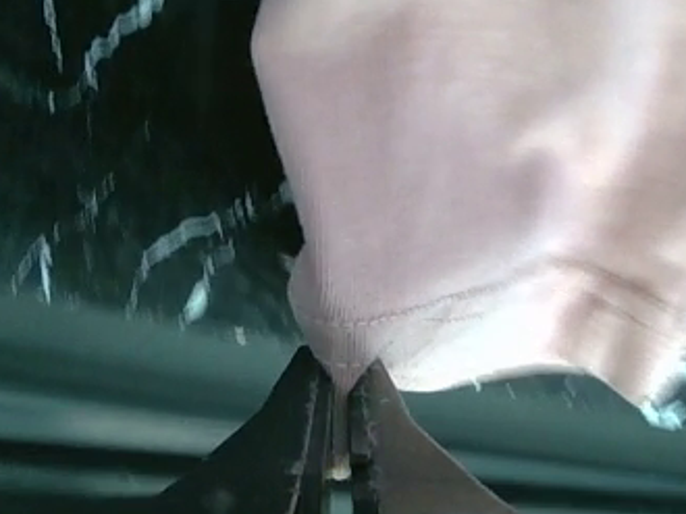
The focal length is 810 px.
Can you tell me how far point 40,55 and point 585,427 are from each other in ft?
0.605

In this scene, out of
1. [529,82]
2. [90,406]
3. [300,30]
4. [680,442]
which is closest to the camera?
[300,30]

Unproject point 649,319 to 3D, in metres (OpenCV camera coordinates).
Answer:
(0.072, 0.015, 0.188)

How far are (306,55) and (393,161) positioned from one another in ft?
0.085

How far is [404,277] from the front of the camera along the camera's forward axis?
153 millimetres

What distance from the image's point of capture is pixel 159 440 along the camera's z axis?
0.180 metres

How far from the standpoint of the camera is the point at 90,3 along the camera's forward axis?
0.119 m

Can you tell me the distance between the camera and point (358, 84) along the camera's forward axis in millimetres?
131

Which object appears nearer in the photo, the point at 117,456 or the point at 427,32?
the point at 427,32

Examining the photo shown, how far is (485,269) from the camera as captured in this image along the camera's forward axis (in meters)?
0.162

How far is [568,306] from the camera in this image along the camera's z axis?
0.178m

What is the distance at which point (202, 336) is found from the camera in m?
0.166

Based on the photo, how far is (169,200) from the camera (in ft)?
0.473

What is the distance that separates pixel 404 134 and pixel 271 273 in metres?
0.042

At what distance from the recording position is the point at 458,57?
5.35 inches

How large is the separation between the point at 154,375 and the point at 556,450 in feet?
0.432

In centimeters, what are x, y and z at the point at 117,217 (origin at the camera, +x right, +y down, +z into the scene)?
(-3.9, -0.7, 14.2)

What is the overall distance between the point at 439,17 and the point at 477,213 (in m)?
0.039

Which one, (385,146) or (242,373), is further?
(242,373)

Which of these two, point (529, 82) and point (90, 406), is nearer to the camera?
point (529, 82)

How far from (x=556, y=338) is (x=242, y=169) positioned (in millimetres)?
82

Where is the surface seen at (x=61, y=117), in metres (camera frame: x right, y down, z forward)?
(-0.044, -0.022, 0.128)

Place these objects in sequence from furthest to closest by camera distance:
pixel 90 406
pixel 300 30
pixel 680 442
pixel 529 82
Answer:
pixel 680 442, pixel 90 406, pixel 529 82, pixel 300 30
